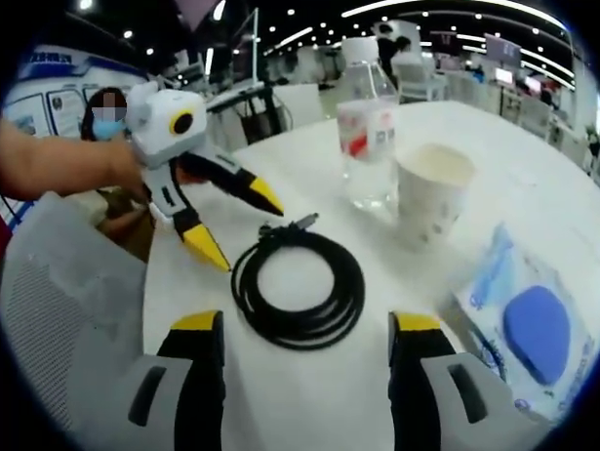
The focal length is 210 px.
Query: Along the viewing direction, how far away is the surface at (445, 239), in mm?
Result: 155 millimetres
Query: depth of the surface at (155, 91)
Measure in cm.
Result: 13.7 centimetres
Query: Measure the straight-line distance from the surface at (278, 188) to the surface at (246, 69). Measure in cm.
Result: 42.2 centimetres
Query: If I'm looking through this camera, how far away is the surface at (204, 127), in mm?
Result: 181 millimetres
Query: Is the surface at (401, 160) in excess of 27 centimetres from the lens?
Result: no
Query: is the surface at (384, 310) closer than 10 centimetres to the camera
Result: no
